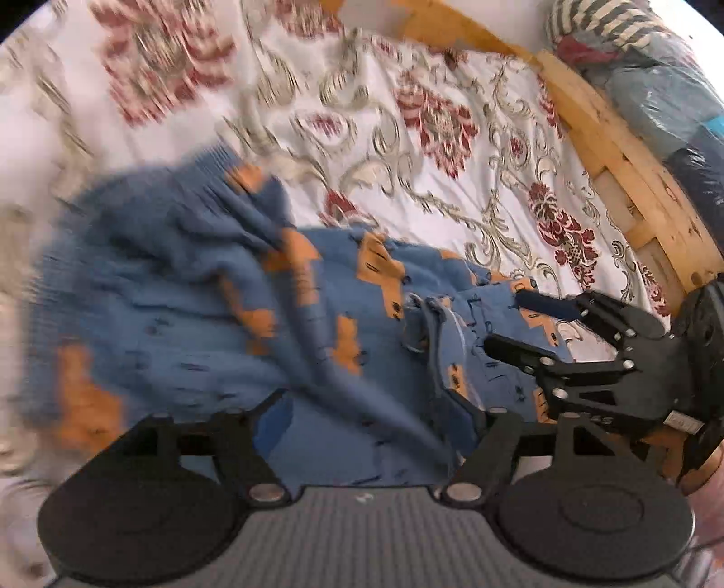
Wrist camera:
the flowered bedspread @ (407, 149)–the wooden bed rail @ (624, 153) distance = 0.577 m
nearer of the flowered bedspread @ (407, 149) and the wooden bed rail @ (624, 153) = The flowered bedspread
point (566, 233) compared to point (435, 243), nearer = Point (435, 243)
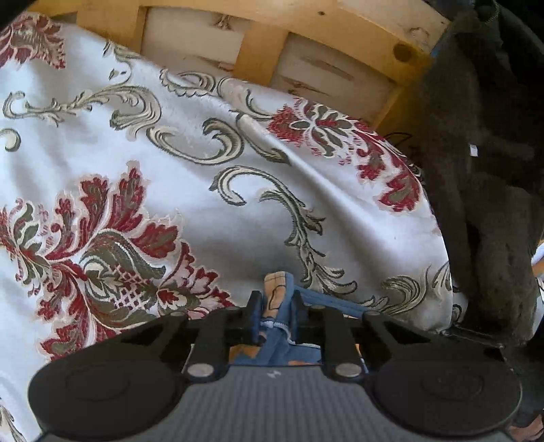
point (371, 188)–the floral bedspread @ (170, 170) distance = 0.140 m
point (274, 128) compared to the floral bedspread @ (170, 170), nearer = The floral bedspread @ (170, 170)
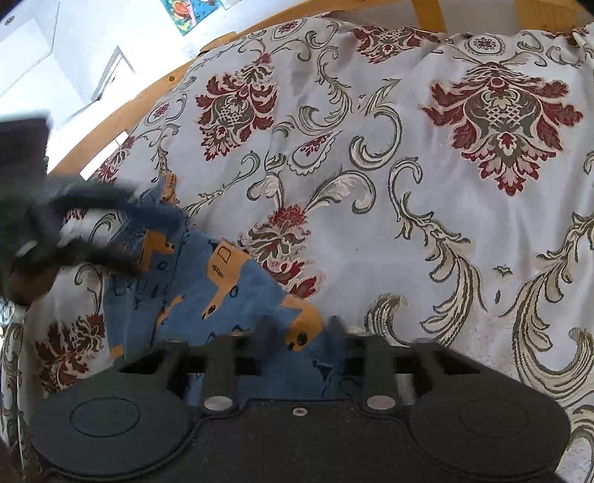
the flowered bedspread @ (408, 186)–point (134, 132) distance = 0.492 m
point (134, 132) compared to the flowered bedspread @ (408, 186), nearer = The flowered bedspread @ (408, 186)
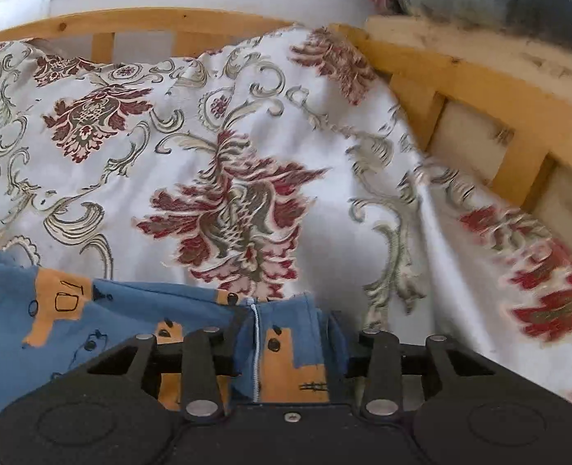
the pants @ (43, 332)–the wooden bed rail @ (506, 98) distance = 0.439 m
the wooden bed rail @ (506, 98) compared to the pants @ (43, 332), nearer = The pants
